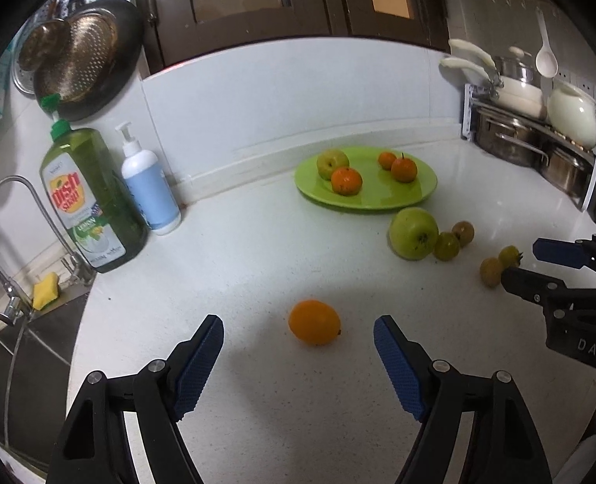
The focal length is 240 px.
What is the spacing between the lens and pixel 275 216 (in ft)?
1.052

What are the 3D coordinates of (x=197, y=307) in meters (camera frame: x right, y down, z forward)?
(-0.102, 0.065, 0.219)

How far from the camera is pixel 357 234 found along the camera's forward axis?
267mm

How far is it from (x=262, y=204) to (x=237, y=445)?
1.002 ft

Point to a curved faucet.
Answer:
[46, 212]

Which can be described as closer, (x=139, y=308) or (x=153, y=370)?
(x=153, y=370)

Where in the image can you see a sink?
(32, 341)

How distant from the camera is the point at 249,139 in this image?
395 mm

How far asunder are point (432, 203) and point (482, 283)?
0.478ft

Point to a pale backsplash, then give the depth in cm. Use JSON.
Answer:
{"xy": [285, 95], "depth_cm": 36.7}

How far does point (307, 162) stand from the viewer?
1.320 feet

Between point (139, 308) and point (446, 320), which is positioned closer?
point (446, 320)

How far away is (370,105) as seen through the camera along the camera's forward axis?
42.2cm

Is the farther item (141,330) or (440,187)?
(440,187)

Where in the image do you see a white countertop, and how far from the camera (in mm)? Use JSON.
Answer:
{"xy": [239, 271], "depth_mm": 249}

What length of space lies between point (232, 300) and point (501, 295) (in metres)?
0.267

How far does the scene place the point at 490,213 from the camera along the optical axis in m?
0.260

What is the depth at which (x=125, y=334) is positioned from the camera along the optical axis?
19.9cm

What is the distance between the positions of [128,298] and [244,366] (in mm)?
193

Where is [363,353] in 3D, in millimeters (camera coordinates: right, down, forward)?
(49, 83, 160)

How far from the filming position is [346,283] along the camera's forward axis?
0.708 ft
